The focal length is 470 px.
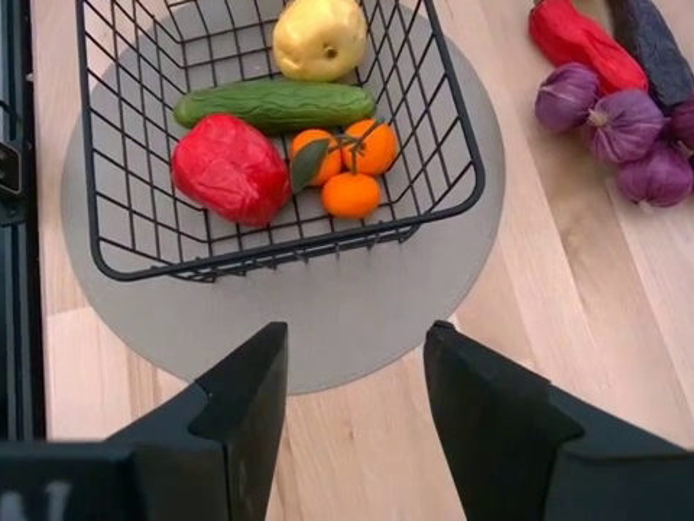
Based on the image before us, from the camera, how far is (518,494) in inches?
2.78

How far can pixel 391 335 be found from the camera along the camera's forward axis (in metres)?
0.360

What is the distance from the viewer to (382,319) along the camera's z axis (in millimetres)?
363

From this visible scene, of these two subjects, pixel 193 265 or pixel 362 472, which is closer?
pixel 193 265

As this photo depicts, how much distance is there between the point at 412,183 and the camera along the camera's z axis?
374mm

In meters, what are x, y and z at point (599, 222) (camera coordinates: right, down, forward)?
(0.198, -0.030, 0.381)

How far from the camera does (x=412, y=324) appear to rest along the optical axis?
0.362m

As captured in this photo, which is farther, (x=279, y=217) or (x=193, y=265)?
(x=279, y=217)

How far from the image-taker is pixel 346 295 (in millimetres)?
369

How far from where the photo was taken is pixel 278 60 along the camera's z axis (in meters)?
0.384

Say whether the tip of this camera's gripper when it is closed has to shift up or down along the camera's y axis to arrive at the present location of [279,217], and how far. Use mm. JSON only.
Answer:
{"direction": "up", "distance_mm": 53}

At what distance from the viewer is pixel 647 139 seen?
0.331 m

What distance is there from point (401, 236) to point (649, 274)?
0.191 meters

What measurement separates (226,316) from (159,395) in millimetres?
80

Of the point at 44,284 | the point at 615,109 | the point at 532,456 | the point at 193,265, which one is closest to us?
the point at 532,456

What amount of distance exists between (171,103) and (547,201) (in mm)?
335

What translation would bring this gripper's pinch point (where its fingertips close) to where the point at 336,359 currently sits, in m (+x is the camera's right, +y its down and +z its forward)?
(-0.012, 0.057, 0.247)

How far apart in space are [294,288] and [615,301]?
244mm

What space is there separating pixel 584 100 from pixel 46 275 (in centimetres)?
45.2

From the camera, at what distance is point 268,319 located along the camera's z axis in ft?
1.199

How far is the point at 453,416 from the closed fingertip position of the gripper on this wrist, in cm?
2.8

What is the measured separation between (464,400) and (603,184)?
363mm

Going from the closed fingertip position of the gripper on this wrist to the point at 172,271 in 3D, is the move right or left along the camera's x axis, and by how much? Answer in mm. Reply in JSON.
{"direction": "left", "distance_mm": 99}

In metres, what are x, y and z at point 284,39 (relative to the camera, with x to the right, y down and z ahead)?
(-0.050, -0.175, 0.367)

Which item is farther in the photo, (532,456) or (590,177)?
(590,177)

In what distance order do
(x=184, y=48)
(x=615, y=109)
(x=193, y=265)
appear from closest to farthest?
(x=193, y=265) < (x=615, y=109) < (x=184, y=48)

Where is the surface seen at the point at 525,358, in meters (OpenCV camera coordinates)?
(0.132, 0.073, 0.357)
